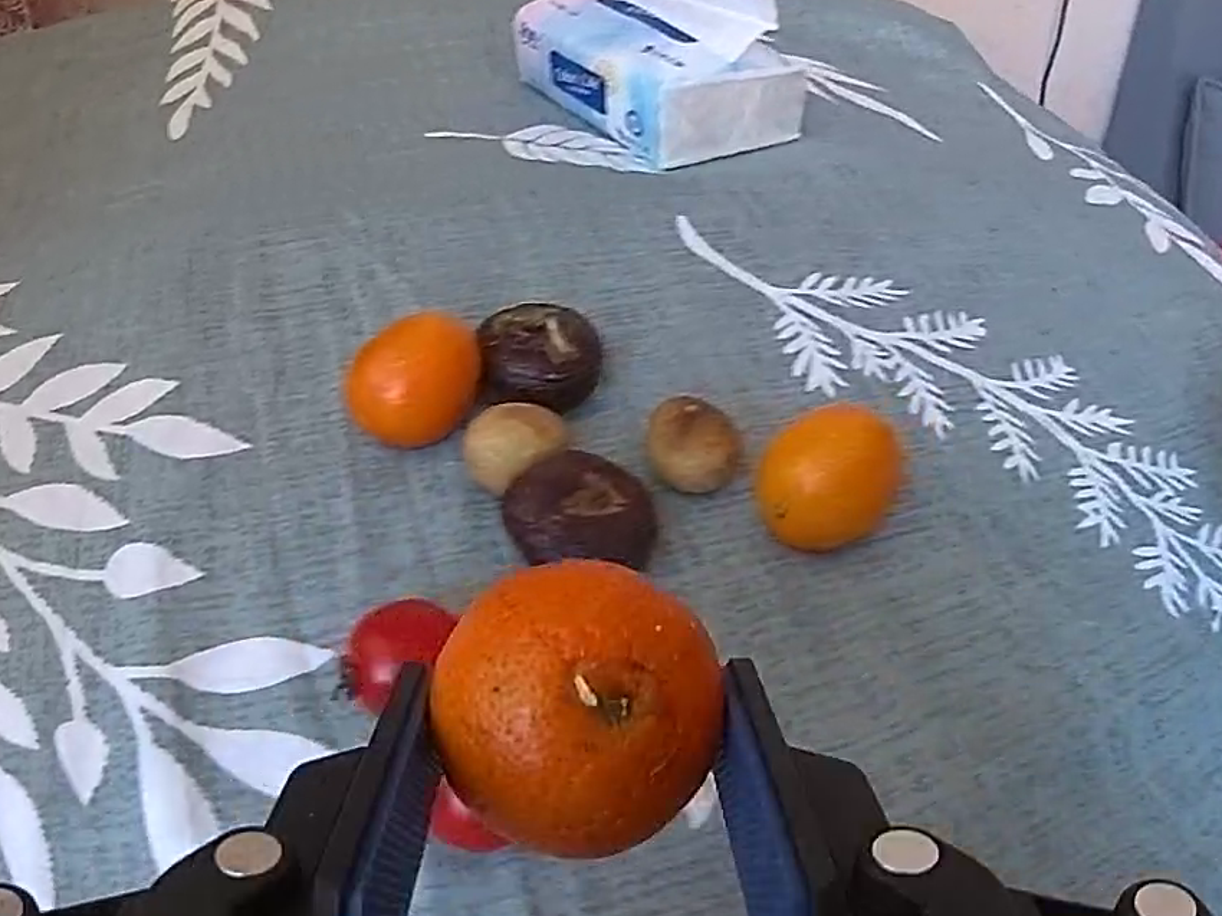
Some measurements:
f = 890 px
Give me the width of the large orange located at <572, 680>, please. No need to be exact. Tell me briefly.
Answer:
Around 4 cm, I'd say.
